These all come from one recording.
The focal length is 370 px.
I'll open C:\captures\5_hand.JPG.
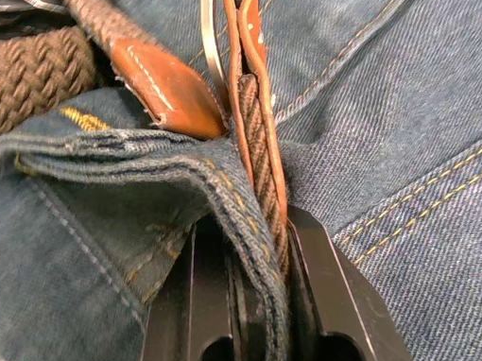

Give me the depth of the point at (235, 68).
78 millimeters
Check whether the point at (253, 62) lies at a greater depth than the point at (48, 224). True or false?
False
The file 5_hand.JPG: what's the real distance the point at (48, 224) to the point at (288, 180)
68 millimeters
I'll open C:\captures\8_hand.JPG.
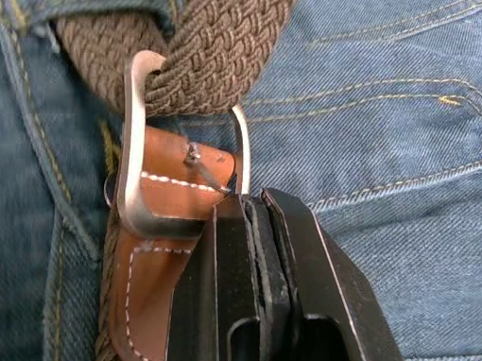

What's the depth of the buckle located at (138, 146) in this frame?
87 millimeters
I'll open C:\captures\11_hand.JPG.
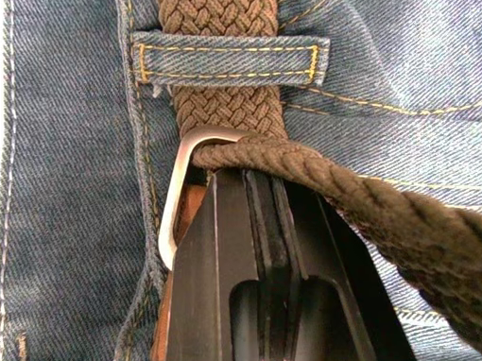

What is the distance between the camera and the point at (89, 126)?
97 millimeters
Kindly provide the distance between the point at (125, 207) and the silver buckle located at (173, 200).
16 millimeters
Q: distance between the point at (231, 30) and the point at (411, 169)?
64 millimeters
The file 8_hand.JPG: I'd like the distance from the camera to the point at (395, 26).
157 millimeters
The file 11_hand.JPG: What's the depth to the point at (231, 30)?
91 millimeters
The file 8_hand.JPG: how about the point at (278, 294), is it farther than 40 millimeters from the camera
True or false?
True
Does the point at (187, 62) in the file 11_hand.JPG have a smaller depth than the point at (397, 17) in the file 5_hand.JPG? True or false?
True
